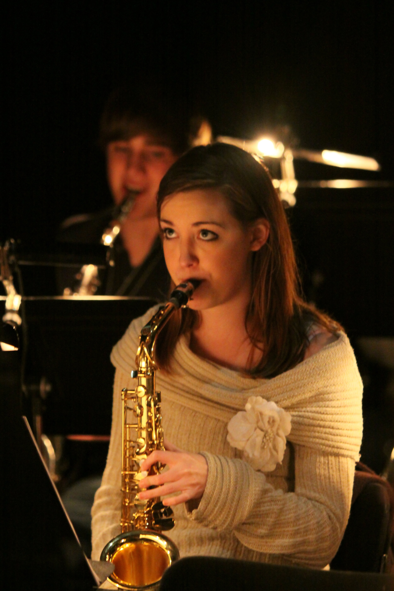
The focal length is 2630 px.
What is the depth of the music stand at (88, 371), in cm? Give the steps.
Endpoints: (93, 296), (92, 433)
Physical span ~ 24.7 cm
Span in the image = sqrt((93 - 92)**2 + (433 - 296)**2) = 137 px
Distance from the camera = focal length * physical span / span in the image = 2630 * 24.7 / 137 = 474.2 cm
